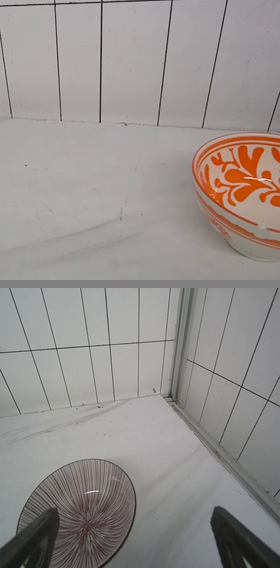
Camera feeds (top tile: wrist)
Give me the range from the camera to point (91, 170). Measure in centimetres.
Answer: Roughly 35.6 centimetres.
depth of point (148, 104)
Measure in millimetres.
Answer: Roughly 471 millimetres.
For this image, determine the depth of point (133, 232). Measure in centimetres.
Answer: Roughly 29.0 centimetres.
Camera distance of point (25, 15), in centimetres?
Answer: Roughly 40.7 centimetres.
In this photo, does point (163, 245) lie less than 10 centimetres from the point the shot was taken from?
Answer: Nope.
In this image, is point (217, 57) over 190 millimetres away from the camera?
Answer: Yep.
